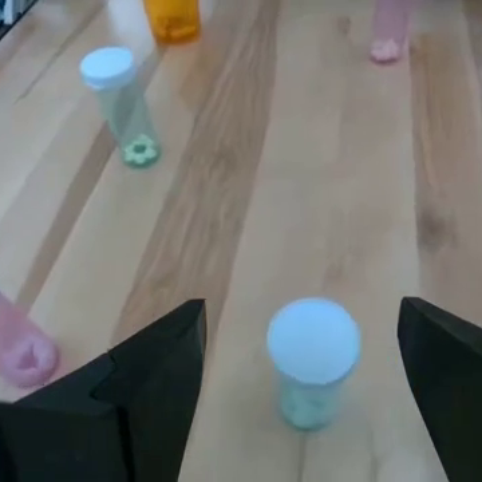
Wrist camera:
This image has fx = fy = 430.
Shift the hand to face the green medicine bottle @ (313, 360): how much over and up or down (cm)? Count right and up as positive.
(0.3, -1.7)
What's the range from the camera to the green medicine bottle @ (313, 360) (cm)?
11.9
